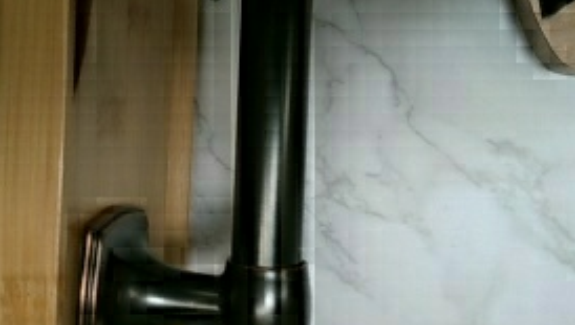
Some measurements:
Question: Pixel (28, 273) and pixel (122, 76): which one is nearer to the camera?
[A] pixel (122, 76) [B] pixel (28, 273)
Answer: B

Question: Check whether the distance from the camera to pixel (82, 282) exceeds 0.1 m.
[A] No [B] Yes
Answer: B

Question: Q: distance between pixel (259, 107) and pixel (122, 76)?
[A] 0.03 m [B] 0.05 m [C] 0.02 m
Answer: B

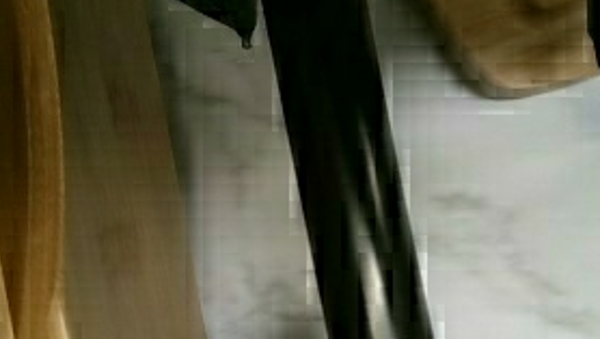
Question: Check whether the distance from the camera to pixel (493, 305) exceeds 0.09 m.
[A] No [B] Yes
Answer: B

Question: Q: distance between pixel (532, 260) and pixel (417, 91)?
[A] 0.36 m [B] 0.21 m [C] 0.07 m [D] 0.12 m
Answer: C

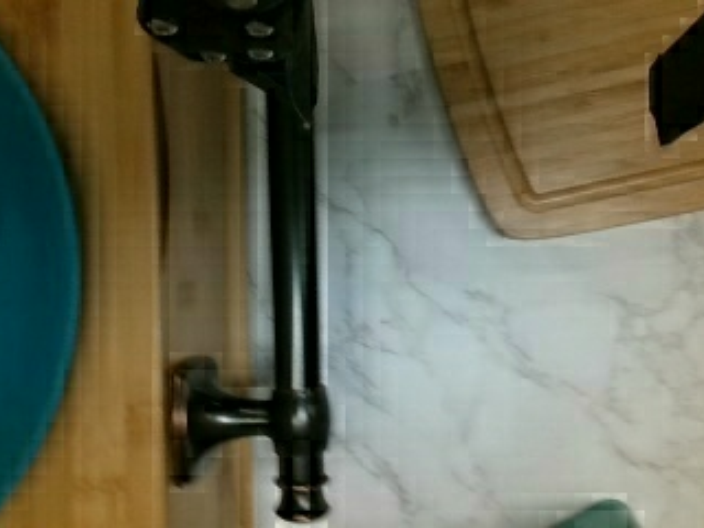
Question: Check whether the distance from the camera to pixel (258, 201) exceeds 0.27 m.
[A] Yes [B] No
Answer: A

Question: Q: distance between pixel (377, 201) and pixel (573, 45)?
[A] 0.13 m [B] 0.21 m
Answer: A

